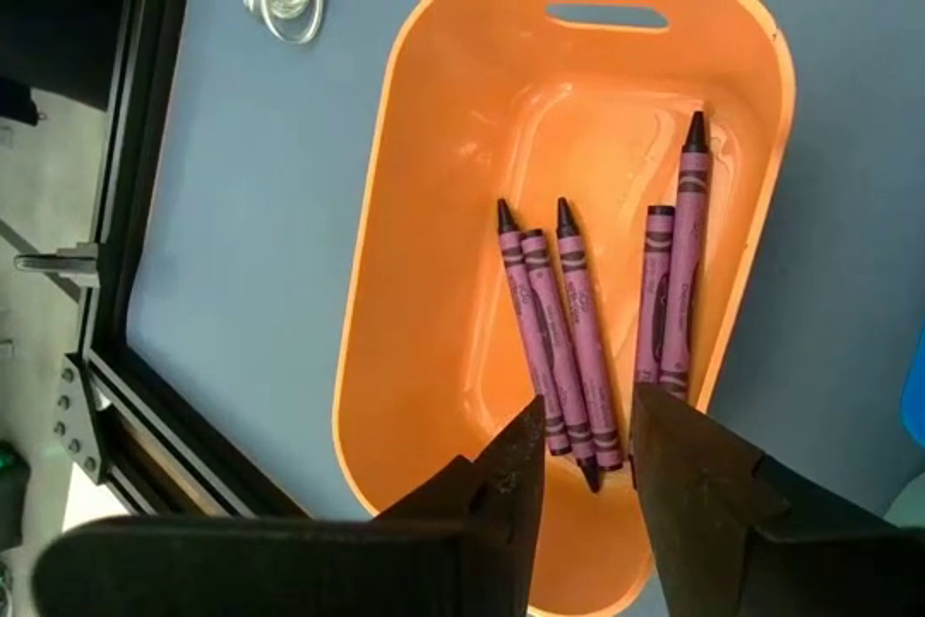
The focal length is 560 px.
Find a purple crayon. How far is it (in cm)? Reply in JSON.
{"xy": [572, 247], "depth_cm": 18.3}
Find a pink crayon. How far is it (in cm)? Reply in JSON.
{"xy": [535, 333], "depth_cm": 19.2}
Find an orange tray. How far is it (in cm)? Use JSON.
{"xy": [538, 103], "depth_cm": 18.6}
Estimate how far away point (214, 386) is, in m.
0.303
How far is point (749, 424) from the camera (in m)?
0.171
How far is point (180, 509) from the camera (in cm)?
31.1
